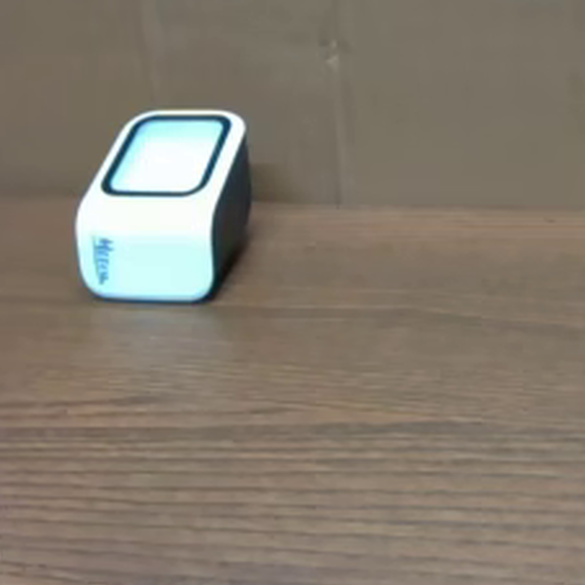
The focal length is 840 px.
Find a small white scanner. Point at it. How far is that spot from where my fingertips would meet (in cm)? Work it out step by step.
Where the fingertips would meet: at (389, 519), depth ~ 9.5 cm
Small white scanner: at (166, 203), depth ~ 52.0 cm
Forward = object depth - fingertip depth = 52.0 - 9.5 = 42.5 cm
Right of the fingertips ~ -13.9 cm
Down from the fingertips ~ -4.0 cm
Total distance = sqrt(forward**2 + right**2 + down**2) = sqrt(42.5**2 + (-13.9)**2 + (-4.0)**2) = 44.9 cm
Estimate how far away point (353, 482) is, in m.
0.377
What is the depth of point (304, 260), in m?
0.579
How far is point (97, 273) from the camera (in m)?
0.531
